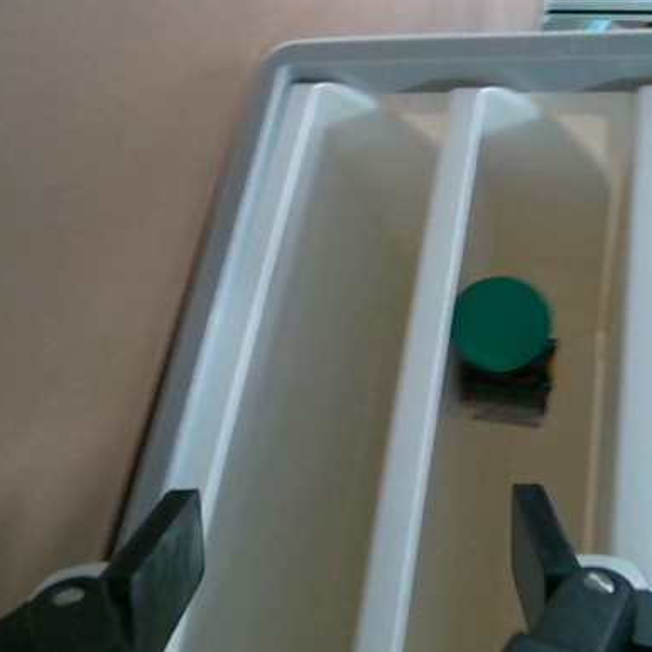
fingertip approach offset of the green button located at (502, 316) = 3 inches
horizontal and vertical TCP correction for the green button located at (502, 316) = right 2 inches, up 1 inch
